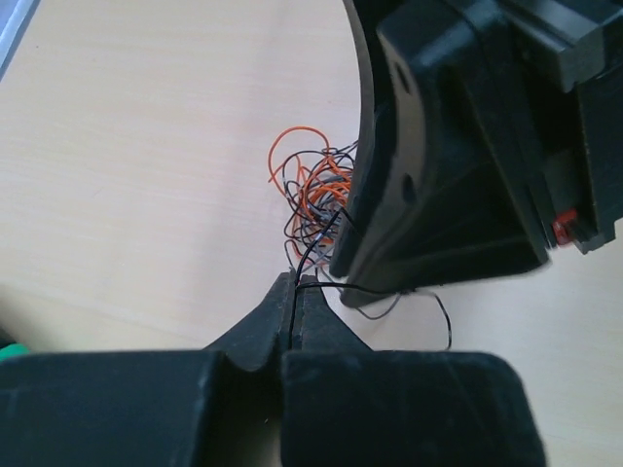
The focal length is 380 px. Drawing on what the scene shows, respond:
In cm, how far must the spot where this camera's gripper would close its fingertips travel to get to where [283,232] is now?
17.6

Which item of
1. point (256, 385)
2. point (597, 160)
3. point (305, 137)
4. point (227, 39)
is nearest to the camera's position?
point (256, 385)

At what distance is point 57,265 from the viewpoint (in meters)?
0.34

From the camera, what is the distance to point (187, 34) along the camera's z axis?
15.45 inches

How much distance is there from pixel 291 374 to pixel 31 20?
0.57 metres

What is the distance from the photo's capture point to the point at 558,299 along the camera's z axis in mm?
279

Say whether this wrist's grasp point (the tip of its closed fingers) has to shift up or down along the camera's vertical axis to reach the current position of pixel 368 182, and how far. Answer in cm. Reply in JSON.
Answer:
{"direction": "up", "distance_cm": 3.8}

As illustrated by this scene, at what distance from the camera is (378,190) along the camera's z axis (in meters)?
0.14

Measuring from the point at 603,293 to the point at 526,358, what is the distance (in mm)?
75

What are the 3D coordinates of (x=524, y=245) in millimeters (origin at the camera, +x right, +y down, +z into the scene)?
(69, 2, 124)

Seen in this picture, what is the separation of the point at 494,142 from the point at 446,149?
10mm

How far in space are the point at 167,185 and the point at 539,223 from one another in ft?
1.03

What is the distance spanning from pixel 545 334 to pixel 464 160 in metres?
0.24

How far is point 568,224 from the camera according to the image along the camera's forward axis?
0.11 metres

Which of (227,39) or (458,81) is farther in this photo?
(227,39)

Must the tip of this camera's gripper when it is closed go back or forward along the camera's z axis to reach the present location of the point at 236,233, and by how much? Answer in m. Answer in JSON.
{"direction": "forward", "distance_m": 0.179}

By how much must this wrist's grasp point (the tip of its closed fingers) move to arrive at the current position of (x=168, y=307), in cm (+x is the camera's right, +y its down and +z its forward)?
(-11.6, 4.2, 17.0)

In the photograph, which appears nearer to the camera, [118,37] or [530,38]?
[530,38]

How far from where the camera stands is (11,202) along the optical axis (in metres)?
0.37

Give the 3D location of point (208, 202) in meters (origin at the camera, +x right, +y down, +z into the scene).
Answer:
(-0.094, -0.032, 0.339)

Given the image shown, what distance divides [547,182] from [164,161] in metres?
0.33

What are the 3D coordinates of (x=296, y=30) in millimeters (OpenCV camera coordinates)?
(-18, -207, 375)

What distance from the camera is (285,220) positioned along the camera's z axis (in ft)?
1.07

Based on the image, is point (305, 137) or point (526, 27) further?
point (305, 137)

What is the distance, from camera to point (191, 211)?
1.114 feet

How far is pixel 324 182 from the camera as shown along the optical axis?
308mm

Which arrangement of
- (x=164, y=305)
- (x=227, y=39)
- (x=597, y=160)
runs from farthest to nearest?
1. (x=227, y=39)
2. (x=164, y=305)
3. (x=597, y=160)
